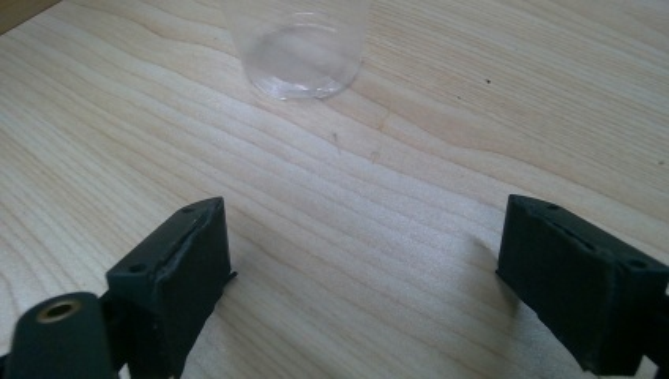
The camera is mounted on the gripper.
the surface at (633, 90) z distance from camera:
5.3 in
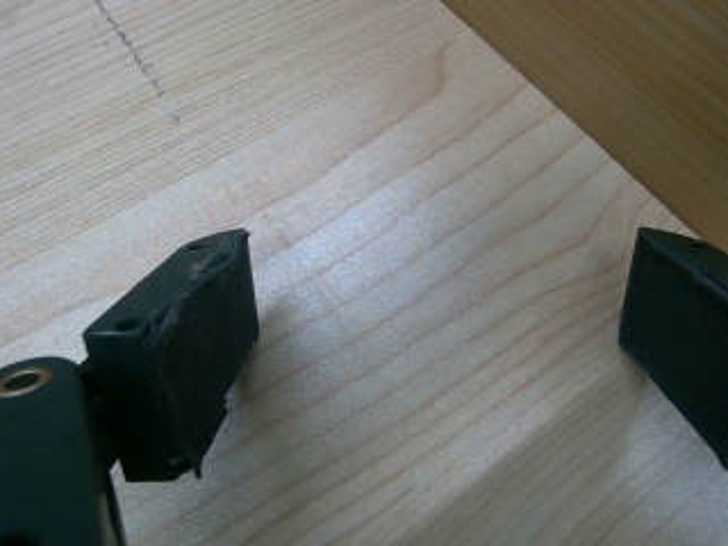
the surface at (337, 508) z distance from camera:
3.5 in
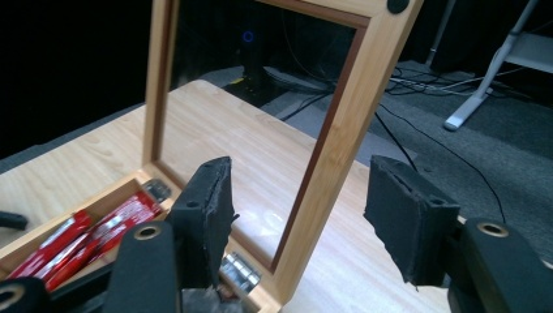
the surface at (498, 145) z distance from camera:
54.4 in
